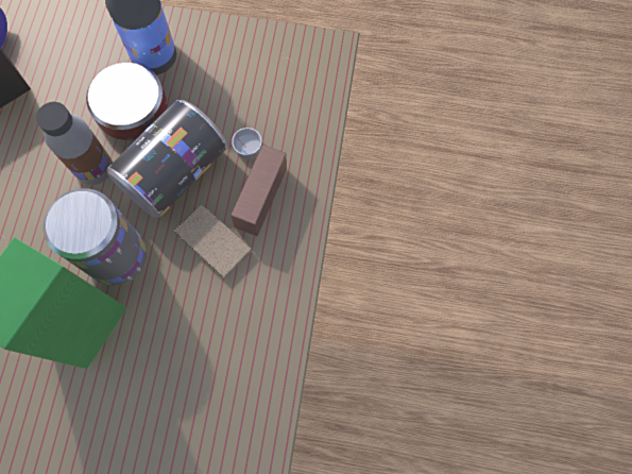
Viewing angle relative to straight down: 16°
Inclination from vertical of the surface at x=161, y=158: 72°
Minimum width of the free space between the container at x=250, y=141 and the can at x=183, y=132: 1.0 centimetres
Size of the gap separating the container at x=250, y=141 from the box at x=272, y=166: 0.9 centimetres
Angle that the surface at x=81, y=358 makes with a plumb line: 0°
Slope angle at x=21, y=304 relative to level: 0°
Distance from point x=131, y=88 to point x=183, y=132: 10.7 centimetres
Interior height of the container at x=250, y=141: 1.2 centimetres
